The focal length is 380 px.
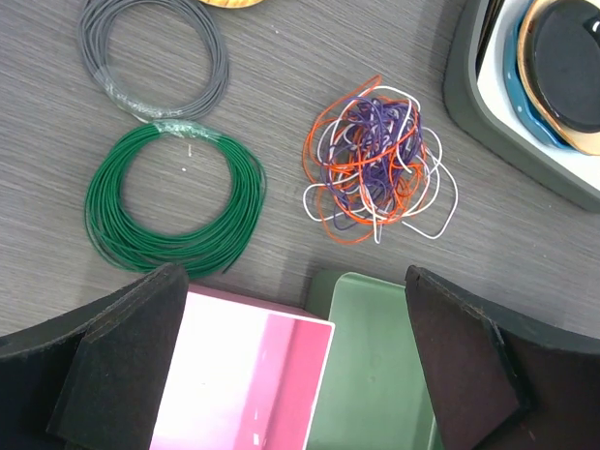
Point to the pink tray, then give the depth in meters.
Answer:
[245,382], 0.334 meters

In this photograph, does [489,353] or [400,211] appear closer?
[489,353]

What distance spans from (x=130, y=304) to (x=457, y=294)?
0.09 m

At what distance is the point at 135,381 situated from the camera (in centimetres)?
10.4

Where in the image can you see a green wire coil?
(172, 200)

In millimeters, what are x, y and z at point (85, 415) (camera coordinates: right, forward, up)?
(-46, 80, -41)

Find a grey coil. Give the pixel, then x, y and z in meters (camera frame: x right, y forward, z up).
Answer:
[153,53], at (-0.125, 0.324, 0.146)

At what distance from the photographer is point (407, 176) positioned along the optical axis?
39.9cm

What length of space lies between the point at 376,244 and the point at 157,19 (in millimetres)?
288

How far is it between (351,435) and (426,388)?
95mm

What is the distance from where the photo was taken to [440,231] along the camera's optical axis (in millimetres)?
415

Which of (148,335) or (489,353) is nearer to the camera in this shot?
(489,353)

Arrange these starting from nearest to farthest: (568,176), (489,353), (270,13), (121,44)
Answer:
(489,353) → (121,44) → (270,13) → (568,176)

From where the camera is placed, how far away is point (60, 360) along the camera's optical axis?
7.2 centimetres

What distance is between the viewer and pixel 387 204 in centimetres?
39.1

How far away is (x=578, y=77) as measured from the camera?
423mm

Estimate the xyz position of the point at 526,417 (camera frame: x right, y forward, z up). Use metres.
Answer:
(0.043, 0.071, -0.037)

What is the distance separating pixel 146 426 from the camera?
4.41 inches

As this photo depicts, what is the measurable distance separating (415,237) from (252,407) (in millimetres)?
234

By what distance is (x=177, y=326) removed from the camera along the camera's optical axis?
0.14 m
